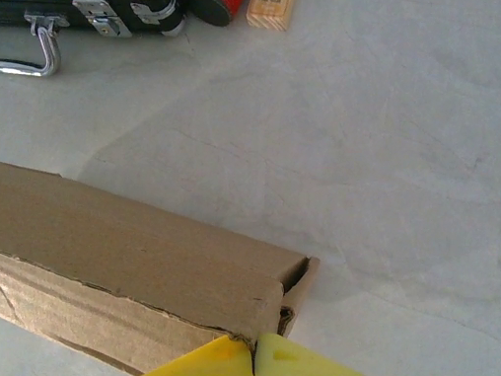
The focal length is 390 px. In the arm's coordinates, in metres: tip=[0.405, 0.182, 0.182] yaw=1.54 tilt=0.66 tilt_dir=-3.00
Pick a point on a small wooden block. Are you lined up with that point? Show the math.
Small wooden block: pixel (269, 10)
Spot straight below the gripper: (285, 309)
Gap right in the image ≈ -0.003 m
Gap up in the image ≈ 0.207 m
Image right, in the arm's axes = (cos(yaw), sin(yaw)) = (cos(1.54), sin(1.54)) = (0.031, 1.000)
Image up, in the arm's axes = (-sin(yaw), cos(yaw)) = (-1.000, 0.031)
Move = gap right × image right + gap up × image up = -0.003 × (0.031, 1.000) + 0.207 × (-1.000, 0.031) = (-0.207, 0.003) m
Target = tip + move = (0.405, 0.182) + (-0.207, 0.003) = (0.198, 0.185) m
Length of the move = √((-0.207)² + 0.003²) = 0.207 m
Lined up (within 0.02 m)? 0.207 ≥ 0.02, so no
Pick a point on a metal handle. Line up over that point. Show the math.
Metal handle: pixel (44, 26)
Spot straight below the gripper: (285, 309)
Gap right in the image ≈ -0.172 m
Gap up in the image ≈ 0.208 m
Image right, in the arm's axes = (cos(yaw), sin(yaw)) = (cos(1.54), sin(1.54)) = (0.031, 1.000)
Image up, in the arm's axes = (-sin(yaw), cos(yaw)) = (-1.000, 0.031)
Move = gap right × image right + gap up × image up = -0.172 × (0.031, 1.000) + 0.208 × (-1.000, 0.031) = (-0.213, -0.166) m
Target = tip + move = (0.405, 0.182) + (-0.213, -0.166) = (0.192, 0.016) m
Length of the move = √((-0.213)² + (-0.166)²) = 0.270 m
Already lined up (within 0.02 m)? 0.270 ≥ 0.02, so no
